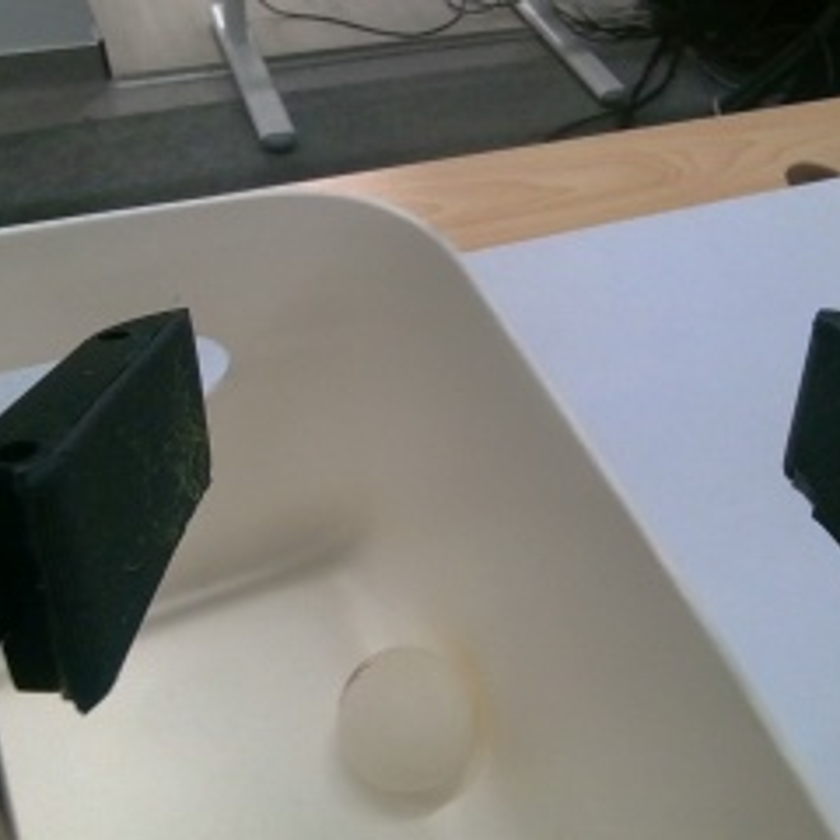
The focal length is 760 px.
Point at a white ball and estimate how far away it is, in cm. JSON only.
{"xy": [407, 722], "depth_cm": 22.8}
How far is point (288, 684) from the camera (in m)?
0.249
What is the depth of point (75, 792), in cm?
22.5
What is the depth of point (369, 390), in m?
0.207
